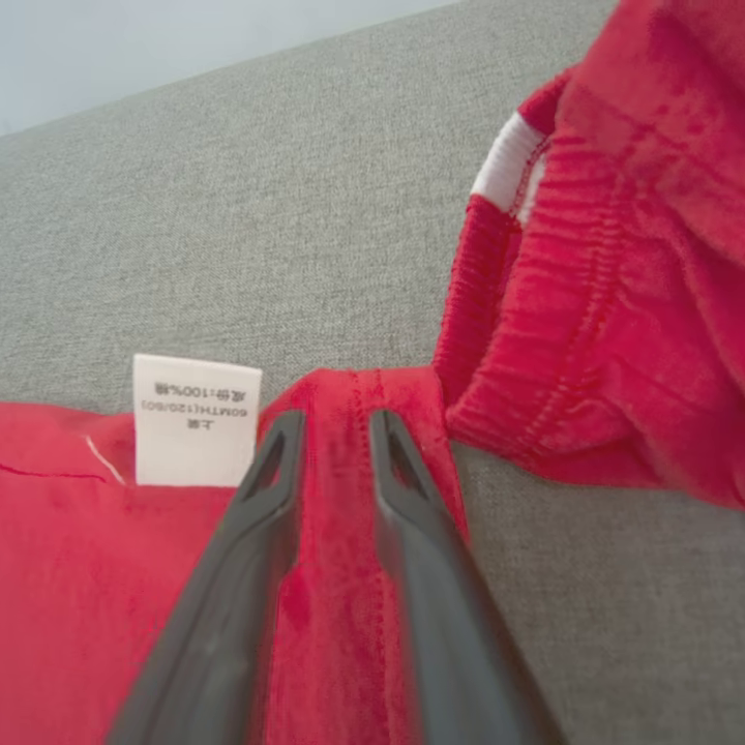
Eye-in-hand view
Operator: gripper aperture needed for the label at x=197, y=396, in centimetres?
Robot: It measures about 2.5 centimetres.
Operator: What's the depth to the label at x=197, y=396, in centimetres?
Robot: About 10.7 centimetres.
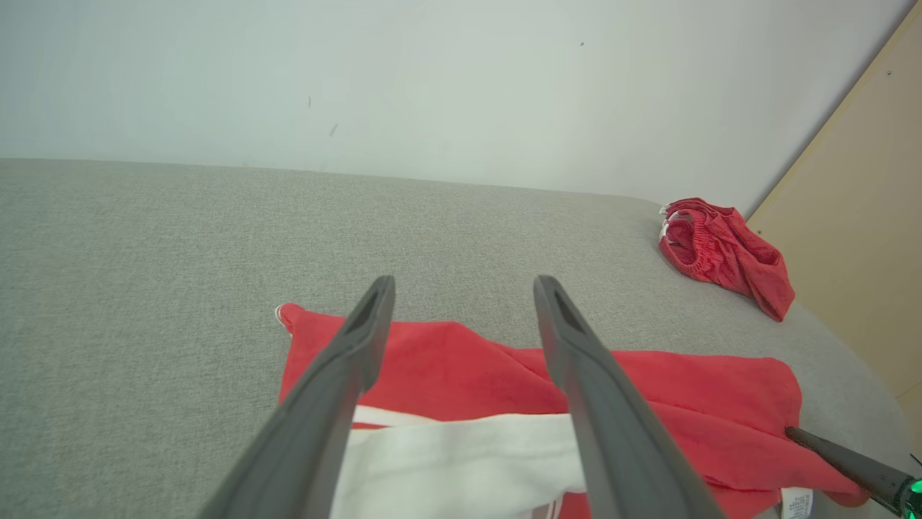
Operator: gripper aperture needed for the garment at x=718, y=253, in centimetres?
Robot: It measures about 7.7 centimetres.
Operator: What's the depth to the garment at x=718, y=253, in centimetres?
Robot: About 39.7 centimetres.
